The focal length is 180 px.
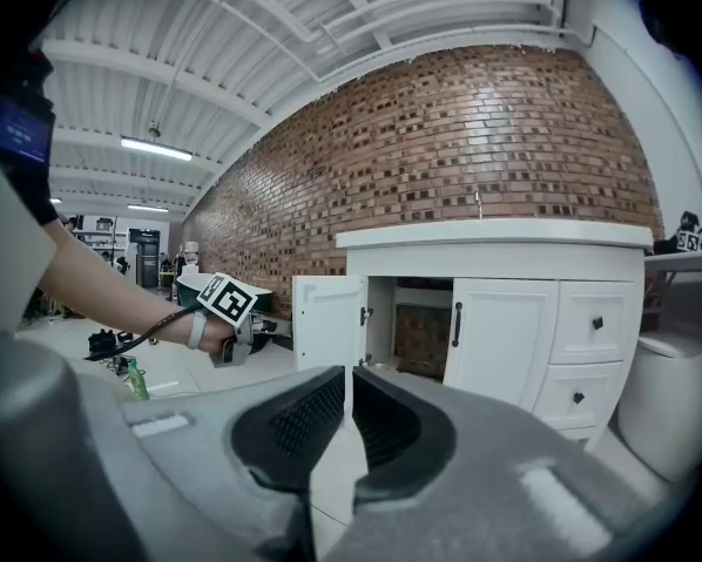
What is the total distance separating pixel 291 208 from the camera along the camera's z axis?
1408 millimetres

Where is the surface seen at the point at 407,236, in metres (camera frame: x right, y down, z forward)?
(0.155, -0.121, 0.460)

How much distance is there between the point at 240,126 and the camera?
1.845 m

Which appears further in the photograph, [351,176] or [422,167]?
[351,176]

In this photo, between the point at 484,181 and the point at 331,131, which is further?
the point at 331,131

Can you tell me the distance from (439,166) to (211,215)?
3433mm

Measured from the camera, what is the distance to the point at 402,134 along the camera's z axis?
91.5cm

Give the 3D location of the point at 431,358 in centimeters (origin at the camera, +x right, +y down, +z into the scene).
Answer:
(45.2, 43.8, 90.9)

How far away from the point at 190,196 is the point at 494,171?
591.1cm

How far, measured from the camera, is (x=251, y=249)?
5.743 feet

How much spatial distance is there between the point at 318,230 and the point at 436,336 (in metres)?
1.040

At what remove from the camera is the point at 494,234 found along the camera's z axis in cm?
34.8

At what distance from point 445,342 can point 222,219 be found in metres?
3.067

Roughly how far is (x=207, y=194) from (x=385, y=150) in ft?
12.355

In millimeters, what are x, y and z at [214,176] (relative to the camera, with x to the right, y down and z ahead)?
(-2673, -2029, 2629)

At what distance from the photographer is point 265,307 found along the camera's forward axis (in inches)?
58.89

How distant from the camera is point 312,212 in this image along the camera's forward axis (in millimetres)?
1285

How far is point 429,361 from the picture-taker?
915 mm

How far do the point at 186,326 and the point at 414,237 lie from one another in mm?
529

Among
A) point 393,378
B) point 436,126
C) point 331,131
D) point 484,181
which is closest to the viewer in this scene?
point 393,378

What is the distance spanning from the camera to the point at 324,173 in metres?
1.225

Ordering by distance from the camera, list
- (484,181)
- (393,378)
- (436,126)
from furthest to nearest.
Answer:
(436,126) > (484,181) > (393,378)
